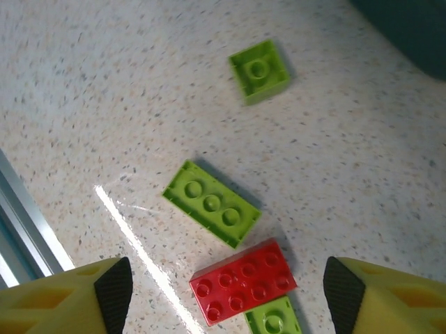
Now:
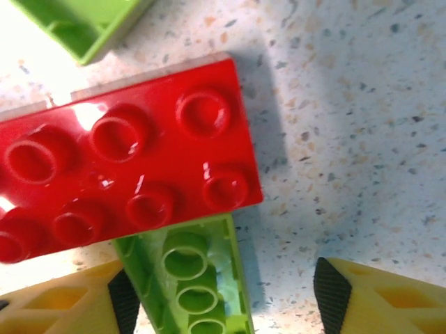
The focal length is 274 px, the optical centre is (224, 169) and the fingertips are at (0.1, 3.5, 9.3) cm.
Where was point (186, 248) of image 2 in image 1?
[273, 316]
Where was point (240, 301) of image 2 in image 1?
out of view
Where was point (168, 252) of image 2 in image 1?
[266, 319]
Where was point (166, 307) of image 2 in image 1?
out of view
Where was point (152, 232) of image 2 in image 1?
[261, 306]
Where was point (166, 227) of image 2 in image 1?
[266, 303]
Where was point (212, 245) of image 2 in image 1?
[283, 314]
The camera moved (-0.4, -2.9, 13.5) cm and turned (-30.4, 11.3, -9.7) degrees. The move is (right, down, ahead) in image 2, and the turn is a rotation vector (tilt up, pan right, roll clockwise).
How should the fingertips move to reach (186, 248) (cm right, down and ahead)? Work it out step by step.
Same point in image 1: (273, 316)
Lens distortion: small
Corrected for the turn = (273, 316) rotated by (30.4, -11.3, 9.7) degrees = (204, 159)
Disparity in y = 159 − 248 = -89 px
Pixels from centre = 159 − 169 = -10 px
Depth = (focal length × move down − pixels from centre × move ahead) ÷ disparity = (274 × (-2.9) − (-10) × 13.5) ÷ (-89) = (-794.6 − (-135)) ÷ (-89) = -659.6 ÷ (-89) = 7.4 cm
Right of the camera = (x − centre x) × depth ÷ focal length = (186 − 224) × 7.4 ÷ 274 = -1.0 cm
Down from the camera = (y − centre y) × depth ÷ focal length = (248 − 169) × 7.4 ÷ 274 = 2.1 cm
From the fingertips = (right, down, depth) − fingertips = (-1.0, 2.1, 7.4) − (0.1, 3.5, 9.3) = (-1.1, -1.4, -1.9) cm
Between the fingers? no
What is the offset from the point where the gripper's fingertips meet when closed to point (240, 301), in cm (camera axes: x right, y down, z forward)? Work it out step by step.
Same point in image 1: out of view, so can't triangulate
Depth by eye ≈ 9.4 cm
Right of the camera = (x − centre x) × depth ÷ focal length = (240 − 224) × 9.4 ÷ 274 = 0.5 cm
Down from the camera = (y − centre y) × depth ÷ focal length = (301 − 169) × 9.4 ÷ 274 = 4.5 cm
From the fingertips = (right, down, depth) − fingertips = (0.5, 4.5, 9.4) − (0.1, 3.5, 9.3) = (0.4, 1.0, 0.1) cm
Between the fingers? maybe
